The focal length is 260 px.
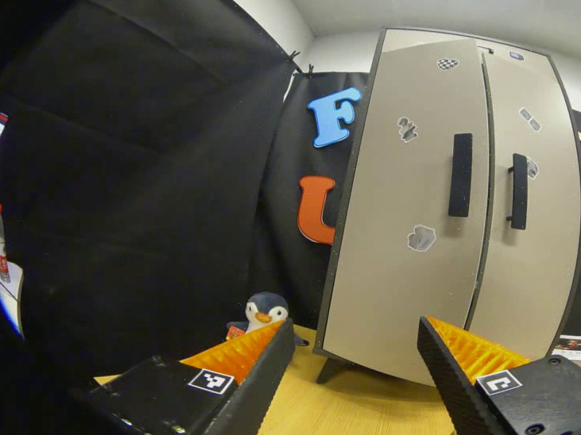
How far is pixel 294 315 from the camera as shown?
3.302 feet

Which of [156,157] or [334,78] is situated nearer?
[156,157]

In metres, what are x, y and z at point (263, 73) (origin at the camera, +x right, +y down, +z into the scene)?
(-0.169, -0.724, 0.979)

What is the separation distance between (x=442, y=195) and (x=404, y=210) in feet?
0.226

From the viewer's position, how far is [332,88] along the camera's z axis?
1.095 metres

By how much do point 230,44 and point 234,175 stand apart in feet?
2.007

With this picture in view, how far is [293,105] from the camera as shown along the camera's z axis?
3.686 ft

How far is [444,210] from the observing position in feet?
1.063

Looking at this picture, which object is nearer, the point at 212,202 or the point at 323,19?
the point at 212,202

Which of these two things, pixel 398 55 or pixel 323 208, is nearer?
pixel 398 55

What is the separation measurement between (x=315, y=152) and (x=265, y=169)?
0.239 m

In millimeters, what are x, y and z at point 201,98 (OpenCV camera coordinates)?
(-344, -458, 771)

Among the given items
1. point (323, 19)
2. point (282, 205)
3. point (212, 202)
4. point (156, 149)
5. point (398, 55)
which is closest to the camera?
point (398, 55)

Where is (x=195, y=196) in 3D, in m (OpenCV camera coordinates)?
(-0.331, -0.077, 0.834)

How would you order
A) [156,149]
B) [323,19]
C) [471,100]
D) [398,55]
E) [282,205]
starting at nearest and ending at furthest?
1. [471,100]
2. [398,55]
3. [156,149]
4. [282,205]
5. [323,19]

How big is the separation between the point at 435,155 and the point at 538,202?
198mm

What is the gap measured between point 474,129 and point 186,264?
0.900 m

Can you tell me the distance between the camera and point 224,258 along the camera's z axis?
956 mm

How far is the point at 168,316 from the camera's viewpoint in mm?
752

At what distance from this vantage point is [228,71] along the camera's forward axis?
2.705ft

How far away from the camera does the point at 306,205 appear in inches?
40.34

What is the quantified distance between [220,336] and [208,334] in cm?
6.8

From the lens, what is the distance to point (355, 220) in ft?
1.456
